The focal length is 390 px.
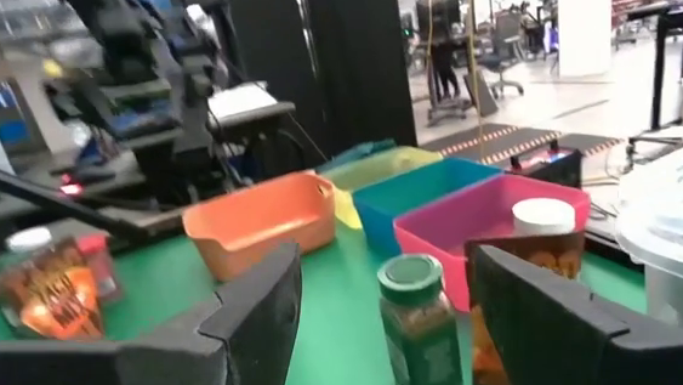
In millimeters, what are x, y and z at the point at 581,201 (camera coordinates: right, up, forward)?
(257, -9, 413)

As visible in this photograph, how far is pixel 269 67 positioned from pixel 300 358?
2.156 meters

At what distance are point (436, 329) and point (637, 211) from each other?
143 mm

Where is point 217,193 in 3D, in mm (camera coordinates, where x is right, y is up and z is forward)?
(-232, -2, 752)

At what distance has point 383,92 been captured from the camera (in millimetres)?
2376

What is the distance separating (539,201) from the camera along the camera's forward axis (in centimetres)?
32.8

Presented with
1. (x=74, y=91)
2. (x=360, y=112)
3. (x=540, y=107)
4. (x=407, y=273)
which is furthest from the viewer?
(x=540, y=107)

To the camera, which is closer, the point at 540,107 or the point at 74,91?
the point at 74,91

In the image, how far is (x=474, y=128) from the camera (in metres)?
4.311

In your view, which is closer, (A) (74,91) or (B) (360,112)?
(A) (74,91)

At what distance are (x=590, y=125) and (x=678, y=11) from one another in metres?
1.327

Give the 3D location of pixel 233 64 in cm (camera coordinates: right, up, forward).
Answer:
(-38.9, 46.0, 144.0)

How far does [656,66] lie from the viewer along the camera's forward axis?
2.781m

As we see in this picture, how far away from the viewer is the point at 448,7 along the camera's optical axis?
4.506 m

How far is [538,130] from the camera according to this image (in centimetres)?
375.1

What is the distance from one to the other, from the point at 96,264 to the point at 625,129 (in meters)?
3.897

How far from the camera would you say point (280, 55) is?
2.302 m

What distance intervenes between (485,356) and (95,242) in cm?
51.1

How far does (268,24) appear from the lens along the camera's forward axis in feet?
7.310

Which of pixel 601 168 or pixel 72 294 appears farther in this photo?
pixel 601 168

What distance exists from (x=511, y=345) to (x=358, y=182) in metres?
0.623

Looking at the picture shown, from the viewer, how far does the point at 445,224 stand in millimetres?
471

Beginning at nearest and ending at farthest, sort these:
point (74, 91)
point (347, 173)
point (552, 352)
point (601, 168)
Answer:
point (552, 352) < point (74, 91) < point (347, 173) < point (601, 168)
